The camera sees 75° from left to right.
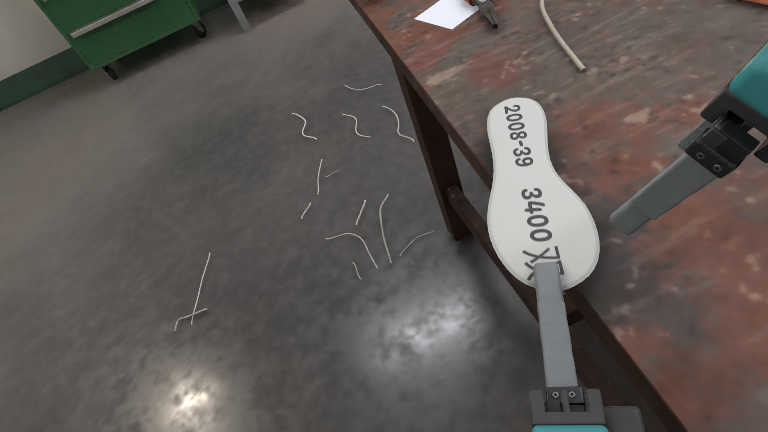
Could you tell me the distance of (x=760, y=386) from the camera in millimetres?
321

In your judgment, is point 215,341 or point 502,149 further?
point 215,341

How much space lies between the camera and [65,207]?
2194 mm

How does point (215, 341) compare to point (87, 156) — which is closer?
point (215, 341)

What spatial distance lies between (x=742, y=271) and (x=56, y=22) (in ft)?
10.485

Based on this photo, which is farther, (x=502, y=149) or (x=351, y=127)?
(x=351, y=127)

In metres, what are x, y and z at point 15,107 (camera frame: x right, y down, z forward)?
(-2.340, -0.689, 3.198)

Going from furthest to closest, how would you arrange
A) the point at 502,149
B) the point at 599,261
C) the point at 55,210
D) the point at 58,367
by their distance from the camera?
1. the point at 55,210
2. the point at 58,367
3. the point at 502,149
4. the point at 599,261

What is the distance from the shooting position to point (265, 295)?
1506 millimetres

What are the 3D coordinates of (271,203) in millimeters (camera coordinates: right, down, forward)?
(-399, -44, 1786)

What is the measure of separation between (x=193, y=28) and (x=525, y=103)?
2.923m

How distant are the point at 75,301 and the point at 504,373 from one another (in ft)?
4.860

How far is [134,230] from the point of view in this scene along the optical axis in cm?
192.7

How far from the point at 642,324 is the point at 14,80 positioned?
3852 millimetres

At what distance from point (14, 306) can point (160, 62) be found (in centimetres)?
167.5

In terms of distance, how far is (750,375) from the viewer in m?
0.327

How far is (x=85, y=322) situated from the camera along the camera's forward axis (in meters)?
1.666

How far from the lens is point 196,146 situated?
220.3 cm

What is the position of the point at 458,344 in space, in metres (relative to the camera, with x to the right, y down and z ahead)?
(0.180, 0.310, 1.215)

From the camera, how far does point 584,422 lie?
10.66 inches

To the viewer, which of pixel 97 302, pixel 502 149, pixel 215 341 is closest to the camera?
pixel 502 149

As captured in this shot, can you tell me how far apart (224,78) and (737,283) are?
100.79 inches

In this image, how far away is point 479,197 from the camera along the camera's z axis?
150.9 centimetres
